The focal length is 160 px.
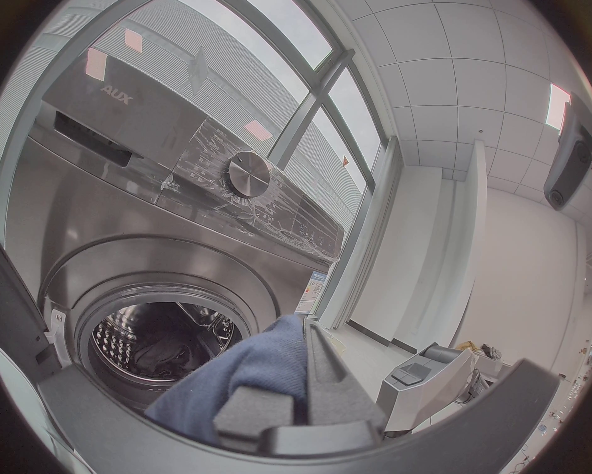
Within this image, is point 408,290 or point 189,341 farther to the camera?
point 408,290

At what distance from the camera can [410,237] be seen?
214.2 centimetres

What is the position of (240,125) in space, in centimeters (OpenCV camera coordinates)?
(-34.6, -69.4, 86.1)

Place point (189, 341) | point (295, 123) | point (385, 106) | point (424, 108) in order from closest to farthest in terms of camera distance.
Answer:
point (189, 341) < point (295, 123) < point (424, 108) < point (385, 106)

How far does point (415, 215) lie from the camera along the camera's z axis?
2.16 m

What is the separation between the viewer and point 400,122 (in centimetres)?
170.0

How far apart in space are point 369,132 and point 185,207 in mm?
2455

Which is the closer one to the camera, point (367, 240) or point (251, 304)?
point (251, 304)

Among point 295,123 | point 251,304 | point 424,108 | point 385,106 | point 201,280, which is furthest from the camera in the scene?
point 385,106

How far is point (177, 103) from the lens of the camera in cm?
12.0

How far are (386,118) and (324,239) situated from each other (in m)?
2.51

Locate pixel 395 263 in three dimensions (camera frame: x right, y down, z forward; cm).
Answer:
(146.9, 38.9, 216.3)

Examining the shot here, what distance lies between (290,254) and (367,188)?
2.20 m

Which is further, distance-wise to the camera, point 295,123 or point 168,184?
point 295,123

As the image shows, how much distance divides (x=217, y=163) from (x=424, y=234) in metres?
2.73

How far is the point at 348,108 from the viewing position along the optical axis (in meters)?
1.42

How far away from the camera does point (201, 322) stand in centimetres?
48.3

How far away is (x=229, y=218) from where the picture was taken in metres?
0.20

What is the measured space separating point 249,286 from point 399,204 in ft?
9.14

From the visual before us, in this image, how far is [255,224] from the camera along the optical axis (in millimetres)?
223

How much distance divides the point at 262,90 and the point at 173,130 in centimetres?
116.3

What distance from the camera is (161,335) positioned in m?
0.31

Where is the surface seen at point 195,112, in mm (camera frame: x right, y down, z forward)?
(-114, -142, 138)
